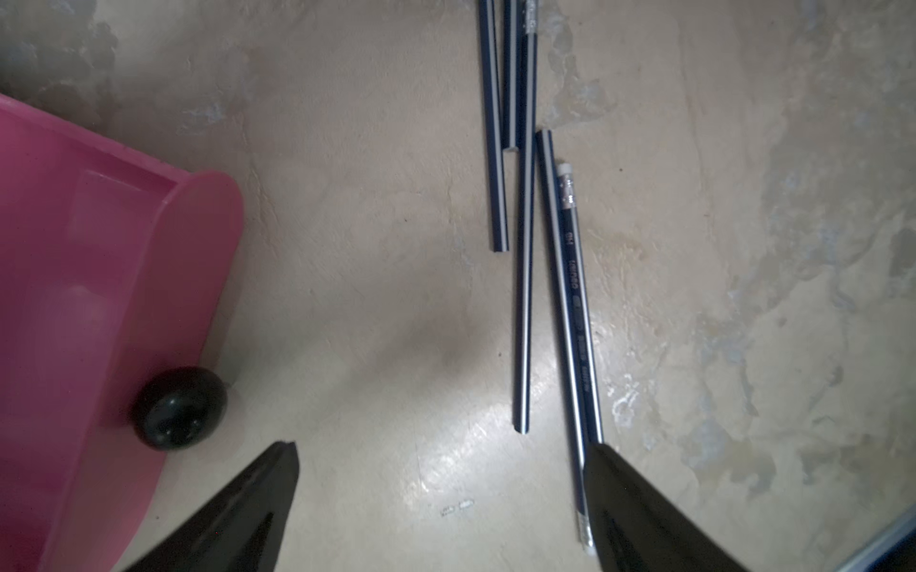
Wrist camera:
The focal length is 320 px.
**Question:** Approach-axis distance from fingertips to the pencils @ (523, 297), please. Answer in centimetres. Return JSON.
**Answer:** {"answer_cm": 6.6}

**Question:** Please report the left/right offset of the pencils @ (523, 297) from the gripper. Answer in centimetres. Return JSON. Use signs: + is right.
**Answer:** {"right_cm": 3.5}

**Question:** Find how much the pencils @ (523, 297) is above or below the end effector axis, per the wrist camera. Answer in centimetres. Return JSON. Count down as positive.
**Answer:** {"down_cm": -1.4}

